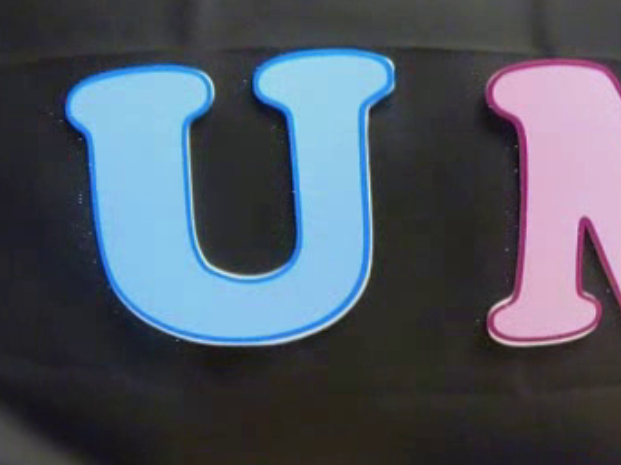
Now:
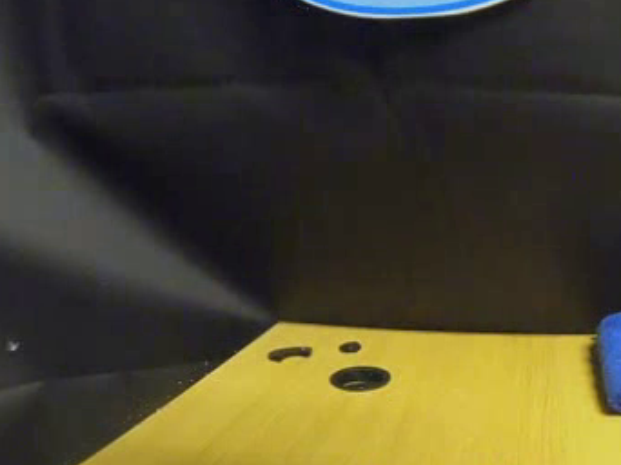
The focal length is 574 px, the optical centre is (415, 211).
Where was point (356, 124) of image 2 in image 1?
[207, 404]
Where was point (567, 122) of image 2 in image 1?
[371, 408]
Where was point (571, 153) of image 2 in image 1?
[377, 427]
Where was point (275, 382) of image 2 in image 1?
out of view
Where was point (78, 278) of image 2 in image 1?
out of view
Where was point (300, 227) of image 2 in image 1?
[177, 462]
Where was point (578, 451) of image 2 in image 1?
out of view
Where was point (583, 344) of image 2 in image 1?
out of view
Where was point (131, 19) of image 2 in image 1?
[17, 305]
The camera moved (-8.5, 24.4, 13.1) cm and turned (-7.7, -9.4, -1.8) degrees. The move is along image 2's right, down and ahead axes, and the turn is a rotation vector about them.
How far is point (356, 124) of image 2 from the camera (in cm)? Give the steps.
Same point in image 1: (207, 404)
Lens distortion: too large to triangulate
Depth by eye ≈ 50.5 cm
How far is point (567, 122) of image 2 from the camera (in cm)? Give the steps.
Same point in image 1: (371, 408)
Lens distortion: too large to triangulate
Depth by eye ≈ 47.5 cm
